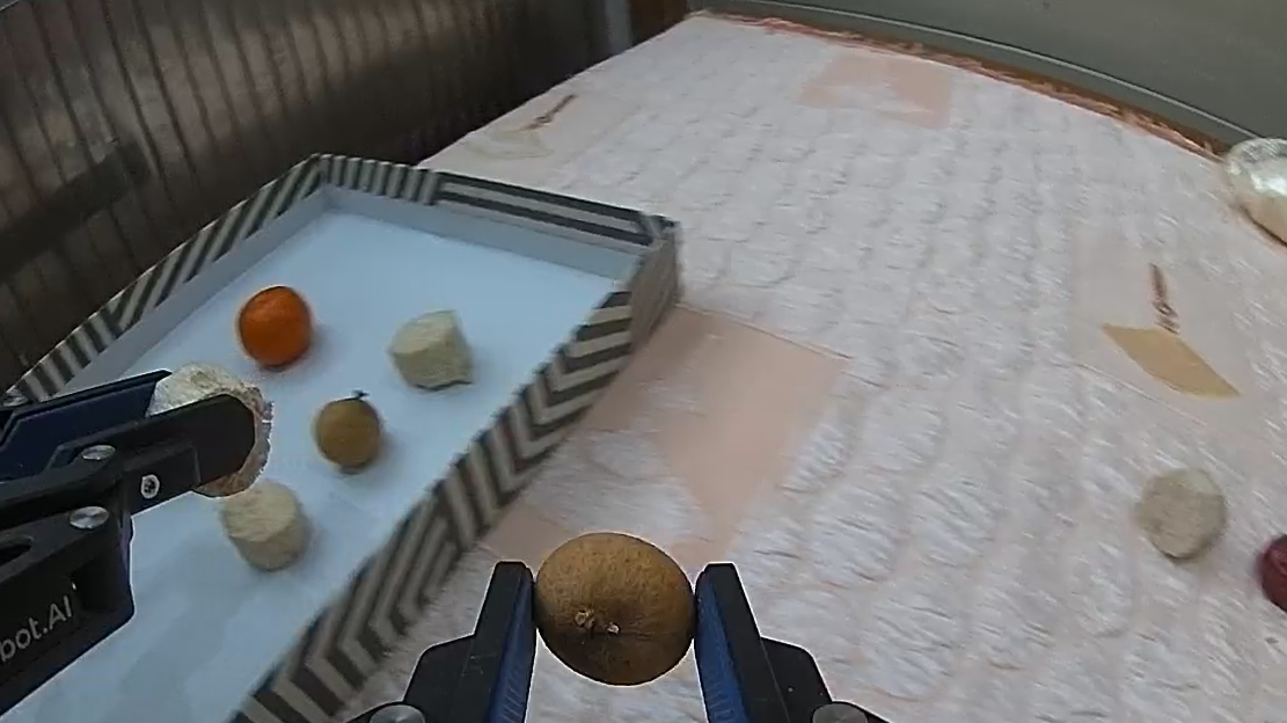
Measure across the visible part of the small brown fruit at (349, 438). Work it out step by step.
Physical size ≈ 2.4 cm
Endpoints: (337, 400), (360, 468)
Size in pixels = √((360 − 337)² + (468 − 400)²) = 72 px
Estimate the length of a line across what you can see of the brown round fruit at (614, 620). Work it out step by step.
Physical size ≈ 2.5 cm
Endpoints: (614, 533), (614, 684)
Size in pixels = 684 − 533 = 151 px
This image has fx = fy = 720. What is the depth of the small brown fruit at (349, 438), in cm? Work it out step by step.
Depth = focal length × physical size ÷ size in pixels = 720 × 2.4 ÷ 72 = 24.0 cm
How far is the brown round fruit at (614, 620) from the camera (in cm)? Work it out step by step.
Depth = focal length × physical size ÷ size in pixels = 720 × 2.5 ÷ 151 = 11.9 cm
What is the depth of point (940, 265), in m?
0.30
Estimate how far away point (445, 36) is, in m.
0.56
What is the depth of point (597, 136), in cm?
41.6
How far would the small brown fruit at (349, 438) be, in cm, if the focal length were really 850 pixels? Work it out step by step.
Depth = focal length × physical size ÷ size in pixels = 850 × 2.4 ÷ 72 = 28.3 cm
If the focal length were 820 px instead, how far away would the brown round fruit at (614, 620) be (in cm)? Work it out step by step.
Depth = focal length × physical size ÷ size in pixels = 820 × 2.5 ÷ 151 = 13.6 cm
